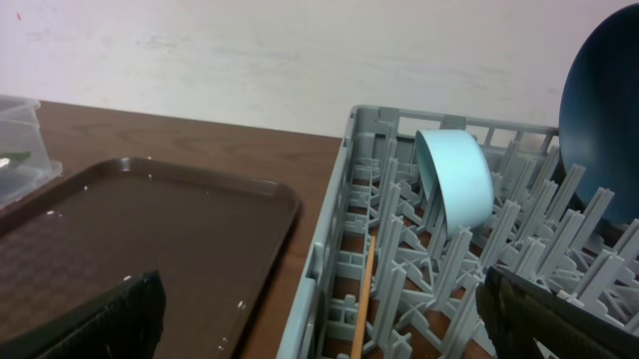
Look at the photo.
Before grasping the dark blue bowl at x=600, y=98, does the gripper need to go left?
nope
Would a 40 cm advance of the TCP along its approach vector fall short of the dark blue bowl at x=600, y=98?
nope
